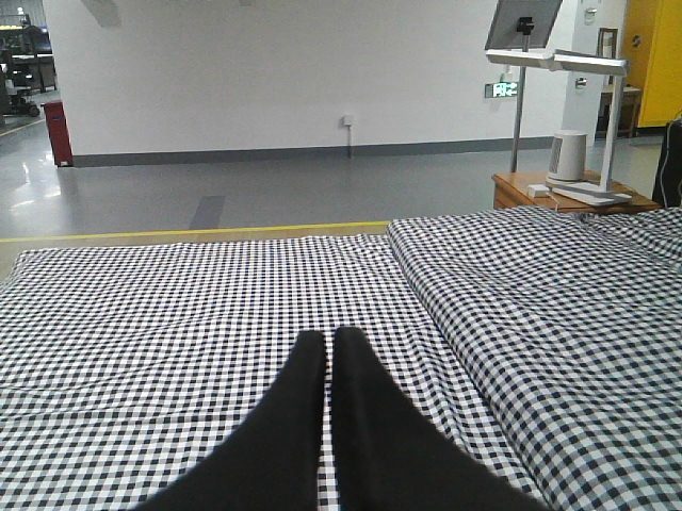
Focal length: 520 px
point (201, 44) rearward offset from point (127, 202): 71.1cm.
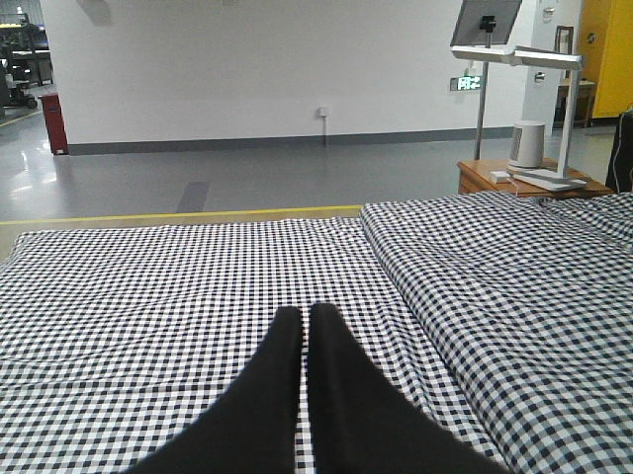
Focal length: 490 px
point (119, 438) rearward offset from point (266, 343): 60.6cm.
